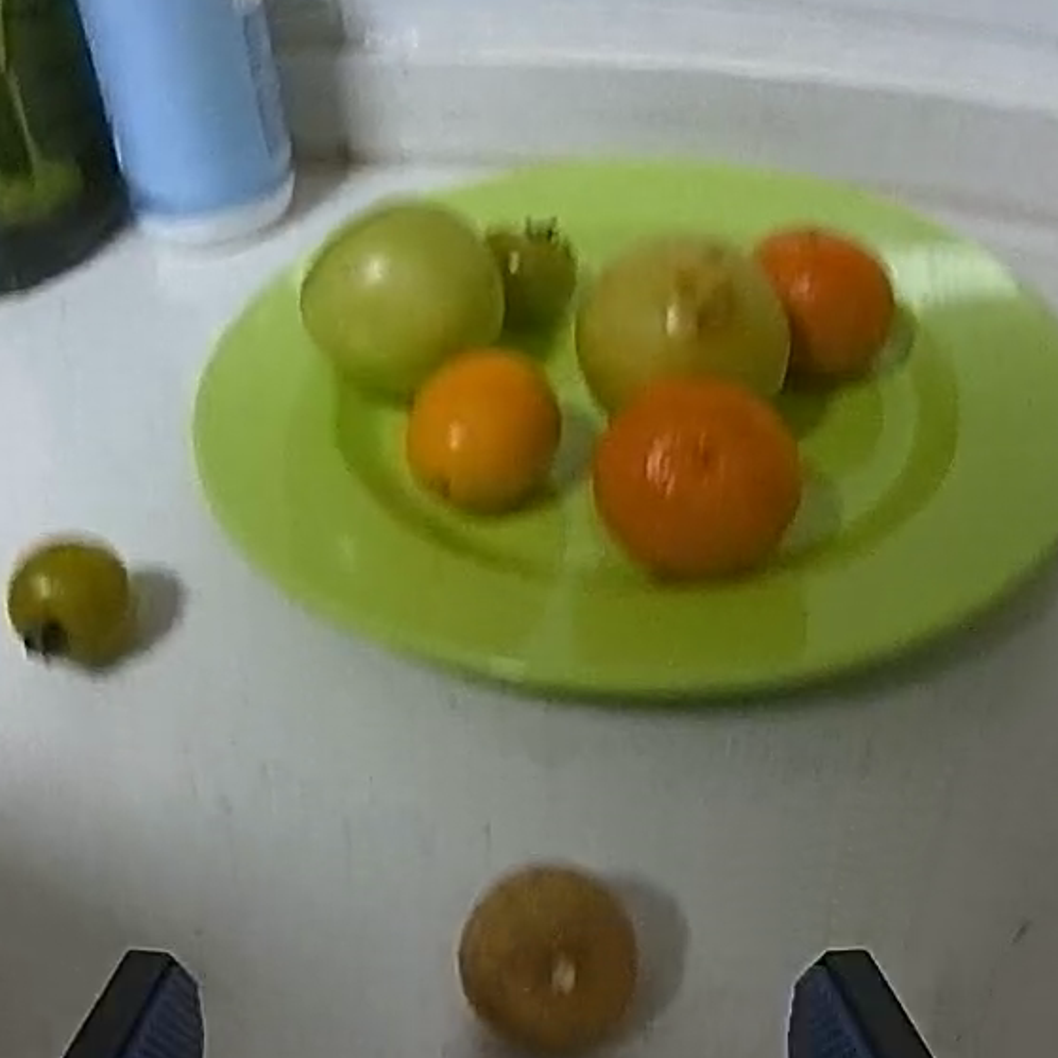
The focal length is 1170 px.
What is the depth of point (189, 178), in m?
0.354
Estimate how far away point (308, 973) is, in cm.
19.2
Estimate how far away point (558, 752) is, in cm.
22.0
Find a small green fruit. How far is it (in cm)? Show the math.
Position in the image: (68, 596)
Opposite edges: (65, 661), (83, 538)
Apparent size = sqrt((83 - 65)^2 + (661 - 538)^2) = 124 px
True size ≈ 2.6 cm
Distance = focal length * true size / apparent size = 1170 * 2.6 / 124 = 24.5 cm
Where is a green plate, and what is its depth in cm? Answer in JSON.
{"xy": [1019, 435], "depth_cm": 24.8}
